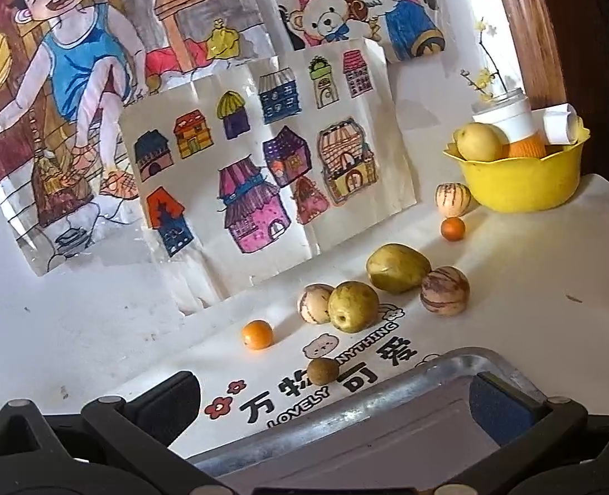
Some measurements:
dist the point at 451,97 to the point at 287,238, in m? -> Approximately 0.342 m.
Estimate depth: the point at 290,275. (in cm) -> Approximately 55.3 cm.
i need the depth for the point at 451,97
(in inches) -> Approximately 23.6 in.
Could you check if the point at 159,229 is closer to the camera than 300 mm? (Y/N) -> N.
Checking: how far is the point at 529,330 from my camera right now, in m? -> Approximately 0.340 m.
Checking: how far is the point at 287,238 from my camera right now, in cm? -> Approximately 53.3 cm.
